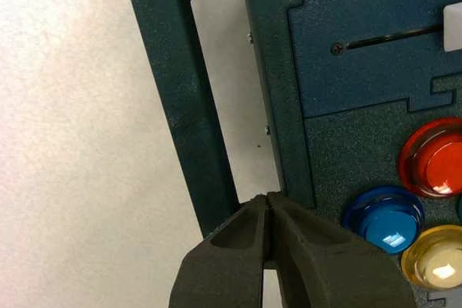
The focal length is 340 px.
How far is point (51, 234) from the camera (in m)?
0.237
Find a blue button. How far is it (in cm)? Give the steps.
Pixel: (385, 220)
Endpoints: (355, 197), (417, 234)
Span in pixels = sqrt((417 - 355)**2 + (234 - 197)**2) = 72 px
True span ~ 2.7 cm
Distance = focal length * true span / span in pixels = 340 * 2.7 / 72 = 12.8 cm
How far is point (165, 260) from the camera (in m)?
0.248
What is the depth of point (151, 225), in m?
0.236
